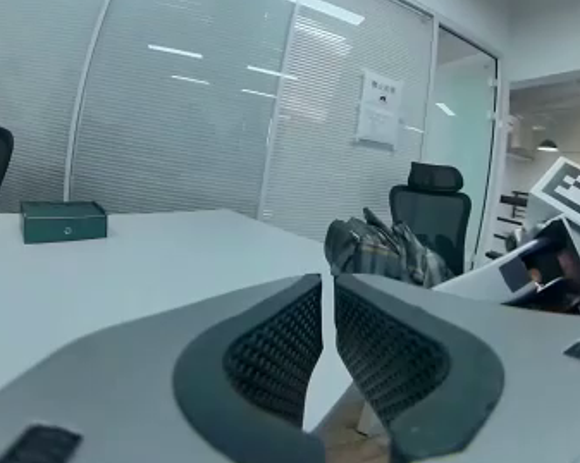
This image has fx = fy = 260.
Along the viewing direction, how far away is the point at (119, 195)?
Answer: ~1.29 metres
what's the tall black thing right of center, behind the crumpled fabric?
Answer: it's a black office chair with a mesh back and a headrest.
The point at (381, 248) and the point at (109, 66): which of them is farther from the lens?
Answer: the point at (109, 66)
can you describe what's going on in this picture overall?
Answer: it's a view over a gripper's two dark jaws in an office, looking across a white table. there's a green box on the left, and a bundle of dark fabric and a black mesh chair toward the right. behind them is a glass partition with blinds and a white notice on it.
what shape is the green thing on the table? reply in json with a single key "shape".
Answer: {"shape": "rectangular box"}
